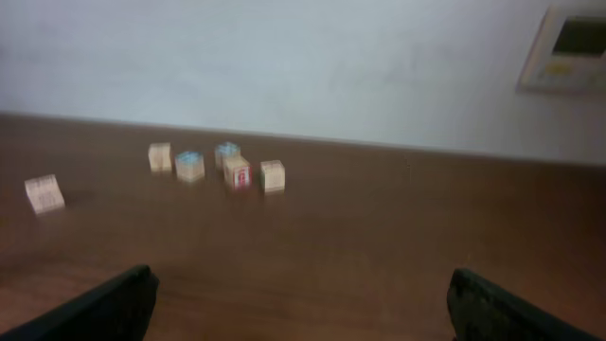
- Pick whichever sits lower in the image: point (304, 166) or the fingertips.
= the fingertips
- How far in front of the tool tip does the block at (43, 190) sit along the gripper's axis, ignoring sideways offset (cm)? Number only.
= 25.6
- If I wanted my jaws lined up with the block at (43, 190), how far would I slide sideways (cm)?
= 31.9 to the left
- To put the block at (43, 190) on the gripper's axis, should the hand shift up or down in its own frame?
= down
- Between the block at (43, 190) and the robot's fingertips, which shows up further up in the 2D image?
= the block at (43, 190)
